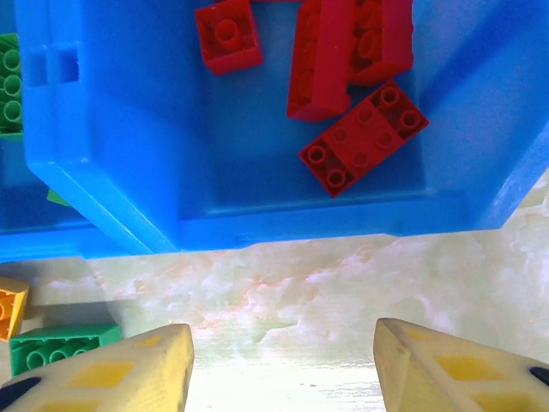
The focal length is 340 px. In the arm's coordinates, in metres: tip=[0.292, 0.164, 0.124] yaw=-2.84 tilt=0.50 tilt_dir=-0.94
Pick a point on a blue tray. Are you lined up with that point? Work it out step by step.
Blue tray: at (174, 154)
Where the gripper would land: (314, 273)
Offset right in the picture ≈ -0.060 m
Offset up in the picture ≈ 0.065 m
Picture right, in the arm's axes = (cos(yaw), sin(yaw)) = (cos(-2.84), sin(-2.84)) = (-0.955, -0.297)
Picture up, in the arm's axes = (-sin(yaw), cos(yaw)) = (0.297, -0.955)
Move = offset right × picture right + offset up × picture up = -0.060 × (-0.955, -0.297) + 0.065 × (0.297, -0.955) = (0.077, -0.044) m
Target = tip + move = (0.292, 0.164) + (0.077, -0.044) = (0.369, 0.120) m
Distance to move = √(0.077² + (-0.044)²) = 0.089 m
Lined up (within 0.02 m)? 0.089 ≥ 0.02, so no
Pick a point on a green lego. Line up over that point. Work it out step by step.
Green lego: at (35, 348)
Where the gripper would land: (314, 273)
Offset right in the picture ≈ -0.179 m
Offset up in the picture ≈ -0.046 m
Picture right, in the arm's axes = (cos(yaw), sin(yaw)) = (cos(-2.84), sin(-2.84)) = (-0.955, -0.297)
Picture up, in the arm's axes = (-sin(yaw), cos(yaw)) = (0.297, -0.955)
Move = offset right × picture right + offset up × picture up = -0.179 × (-0.955, -0.297) + (-0.046) × (0.297, -0.955) = (0.157, 0.097) m
Target = tip + move = (0.292, 0.164) + (0.157, 0.097) = (0.449, 0.261) m
Distance to move = √(0.157² + 0.097²) = 0.185 m
Lined up already (within 0.02 m)? 0.185 ≥ 0.02, so no
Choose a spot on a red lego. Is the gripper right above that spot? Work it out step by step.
Red lego: at (386, 119)
Where the gripper would land: (314, 273)
Offset right in the picture ≈ 0.043 m
Offset up in the picture ≈ 0.086 m
Picture right, in the arm's axes = (cos(yaw), sin(yaw)) = (cos(-2.84), sin(-2.84)) = (-0.955, -0.297)
Picture up, in the arm's axes = (-sin(yaw), cos(yaw)) = (0.297, -0.955)
Move = offset right × picture right + offset up × picture up = 0.043 × (-0.955, -0.297) + 0.086 × (0.297, -0.955) = (-0.016, -0.095) m
Target = tip + move = (0.292, 0.164) + (-0.016, -0.095) = (0.276, 0.069) m
Distance to move = √((-0.016)² + (-0.095)²) = 0.096 m
Lined up (within 0.02 m)? 0.096 ≥ 0.02, so no
